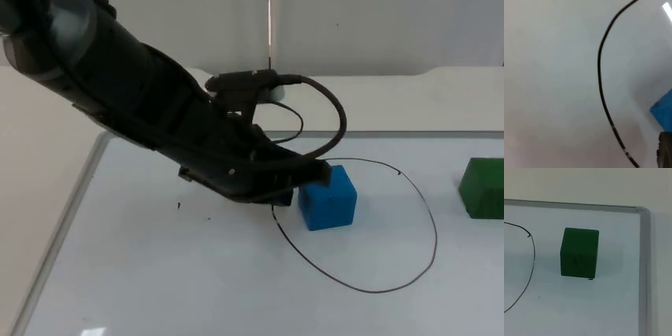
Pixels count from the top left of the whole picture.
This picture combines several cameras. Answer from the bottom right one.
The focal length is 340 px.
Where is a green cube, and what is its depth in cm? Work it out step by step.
Location: (579, 251)
Edges: (576, 277), (580, 228)
Apparent span = sqrt((580 - 576)^2 + (277 - 228)^2) = 49 px
Real span: about 6.8 cm
Depth = focal length * real span / apparent span = 340 * 6.8 / 49 = 47.2 cm
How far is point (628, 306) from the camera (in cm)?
45.2
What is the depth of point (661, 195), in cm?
61.5
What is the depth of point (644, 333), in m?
0.43
